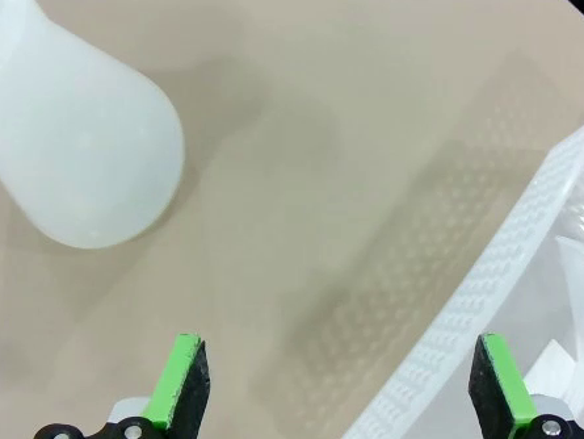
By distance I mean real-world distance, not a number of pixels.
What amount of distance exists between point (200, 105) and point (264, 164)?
2.09 inches

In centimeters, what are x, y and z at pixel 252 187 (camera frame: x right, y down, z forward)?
(-2.3, -1.8, 27.3)

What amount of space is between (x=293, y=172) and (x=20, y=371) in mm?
209

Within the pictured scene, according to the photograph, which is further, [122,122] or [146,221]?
[146,221]

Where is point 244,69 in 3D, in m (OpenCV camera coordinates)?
(-0.030, -0.091, 0.280)

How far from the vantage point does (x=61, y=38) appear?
14.8 centimetres

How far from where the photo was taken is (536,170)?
0.289 metres

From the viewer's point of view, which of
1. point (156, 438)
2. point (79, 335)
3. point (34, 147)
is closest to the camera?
point (156, 438)

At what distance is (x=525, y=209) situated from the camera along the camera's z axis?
253mm

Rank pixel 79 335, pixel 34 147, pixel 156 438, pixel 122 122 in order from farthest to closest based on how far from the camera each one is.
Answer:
pixel 79 335 > pixel 122 122 > pixel 34 147 > pixel 156 438

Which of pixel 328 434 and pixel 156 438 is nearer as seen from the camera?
pixel 156 438

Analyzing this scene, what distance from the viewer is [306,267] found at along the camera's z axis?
0.885 ft

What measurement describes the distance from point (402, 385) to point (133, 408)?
0.527ft

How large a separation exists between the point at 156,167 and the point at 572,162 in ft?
0.722

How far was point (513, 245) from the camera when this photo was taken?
0.224 metres

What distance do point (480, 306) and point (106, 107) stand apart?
0.188 m

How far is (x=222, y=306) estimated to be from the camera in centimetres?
26.4

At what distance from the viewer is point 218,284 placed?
26.5 cm

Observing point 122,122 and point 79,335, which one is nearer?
point 122,122

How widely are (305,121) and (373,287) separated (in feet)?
0.346

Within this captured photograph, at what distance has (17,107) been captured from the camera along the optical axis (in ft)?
0.435

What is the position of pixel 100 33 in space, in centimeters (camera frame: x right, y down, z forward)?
(-12.6, -11.9, 27.6)

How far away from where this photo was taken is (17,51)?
11.7 cm
